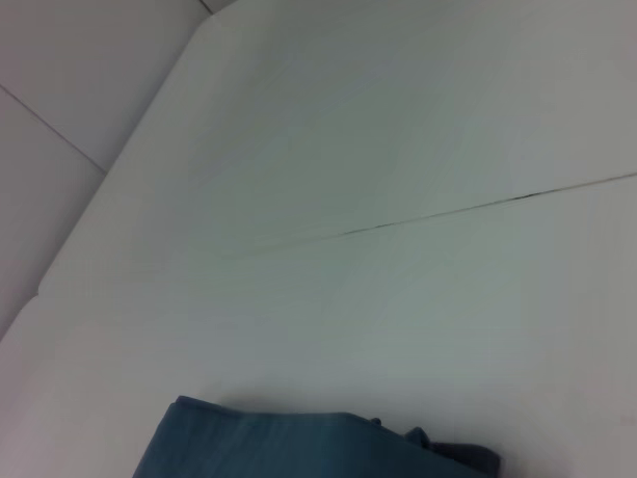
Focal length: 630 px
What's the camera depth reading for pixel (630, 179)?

353 mm.

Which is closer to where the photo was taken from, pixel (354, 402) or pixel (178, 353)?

Pixel (354, 402).

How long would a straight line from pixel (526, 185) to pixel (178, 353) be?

314 mm.

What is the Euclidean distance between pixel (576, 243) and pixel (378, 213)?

163 mm.

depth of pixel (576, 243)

348 mm.

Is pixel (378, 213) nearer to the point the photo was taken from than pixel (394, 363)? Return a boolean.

False

